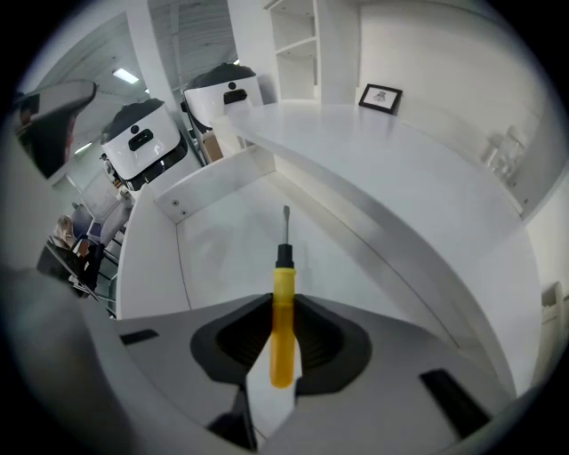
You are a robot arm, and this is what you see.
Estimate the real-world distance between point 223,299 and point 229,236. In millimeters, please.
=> roughly 108 mm
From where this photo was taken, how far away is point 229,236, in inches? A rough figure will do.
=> roughly 9 in
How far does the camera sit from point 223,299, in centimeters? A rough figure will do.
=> roughly 17 cm
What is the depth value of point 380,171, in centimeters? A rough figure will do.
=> roughly 9 cm
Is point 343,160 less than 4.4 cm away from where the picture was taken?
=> nope
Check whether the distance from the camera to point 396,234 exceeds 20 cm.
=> nope
